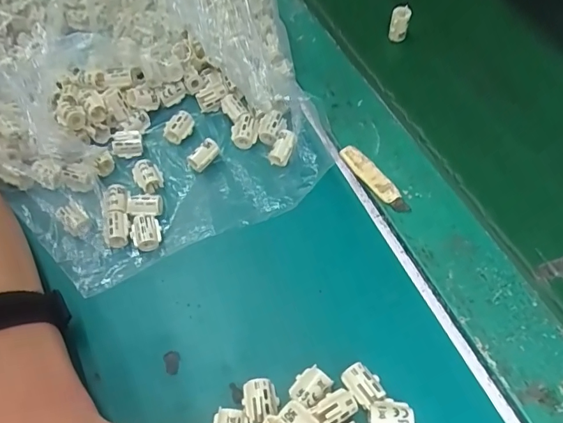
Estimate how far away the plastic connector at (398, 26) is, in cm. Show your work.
Edge pixels: (406, 4), (395, 43)
True size parallel to the image plane ≈ 3.2 cm
Apparent size = sqrt((406 - 395)^2 + (43 - 4)^2) = 41 px
Focal length ≈ 470 px
Distance from the camera = focal length * true size / apparent size = 470 * 3.2 / 41 = 36.7 cm
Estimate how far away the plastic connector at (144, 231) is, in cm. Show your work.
Edge pixels: (146, 214), (146, 252)
True size parallel to the image plane ≈ 2.5 cm
Apparent size = 252 - 214 = 38 px
Distance from the camera = focal length * true size / apparent size = 470 * 2.5 / 38 = 30.9 cm
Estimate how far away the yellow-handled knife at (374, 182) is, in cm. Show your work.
Edge pixels: (343, 147), (407, 212)
True size parallel to the image plane ≈ 6.0 cm
Apparent size = sqrt((407 - 343)^2 + (212 - 147)^2) = 91 px
Distance from the camera = focal length * true size / apparent size = 470 * 6.0 / 91 = 31.0 cm
